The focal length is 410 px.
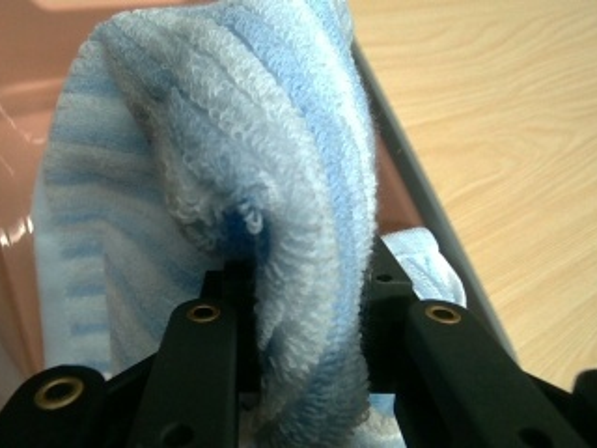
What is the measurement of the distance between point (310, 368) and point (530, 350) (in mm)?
291

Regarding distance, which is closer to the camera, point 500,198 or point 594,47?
point 500,198

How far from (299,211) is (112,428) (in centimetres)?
4.6

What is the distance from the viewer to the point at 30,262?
19.3 centimetres

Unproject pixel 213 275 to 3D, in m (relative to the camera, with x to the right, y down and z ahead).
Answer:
(-0.019, 0.012, 0.091)

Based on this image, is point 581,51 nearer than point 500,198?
No

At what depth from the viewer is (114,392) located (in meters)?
0.061

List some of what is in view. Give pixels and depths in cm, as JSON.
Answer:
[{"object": "towel", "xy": [278, 187], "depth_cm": 7.3}]

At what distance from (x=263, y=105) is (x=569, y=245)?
37.8 centimetres

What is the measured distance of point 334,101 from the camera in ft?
0.260

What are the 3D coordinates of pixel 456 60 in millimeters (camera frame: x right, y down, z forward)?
(146, -153, 391)

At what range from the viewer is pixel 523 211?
35.6 centimetres

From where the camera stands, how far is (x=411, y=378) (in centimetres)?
7.4

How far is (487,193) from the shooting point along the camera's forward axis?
34.6 centimetres

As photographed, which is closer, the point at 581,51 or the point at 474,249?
the point at 474,249

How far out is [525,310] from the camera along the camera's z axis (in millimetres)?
317

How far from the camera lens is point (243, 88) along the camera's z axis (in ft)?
0.243

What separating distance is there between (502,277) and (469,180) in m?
0.081
